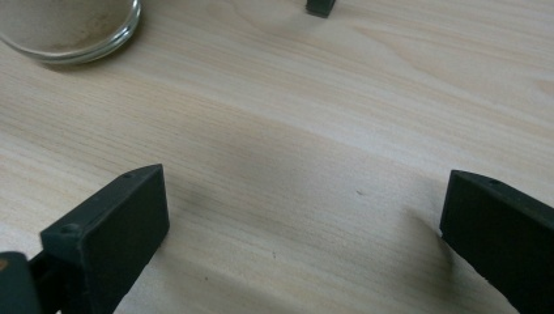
**Question:** Guess how far the spot at x=52, y=64 is from the lens. Measure in millimeters. A rough figure will do.
**Answer:** 130 millimetres.

**Question:** Depth to the spot at x=24, y=134, please. Measure in millimeters. A rough figure will do.
**Answer:** 112 millimetres.

**Question:** How far from the camera would you say the spot at x=499, y=261 is (millimeters)? A rough figure will do.
**Answer:** 68 millimetres.

**Question:** Which is the far one, the spot at x=489, y=189 or the spot at x=518, y=51?
**Answer:** The spot at x=518, y=51.

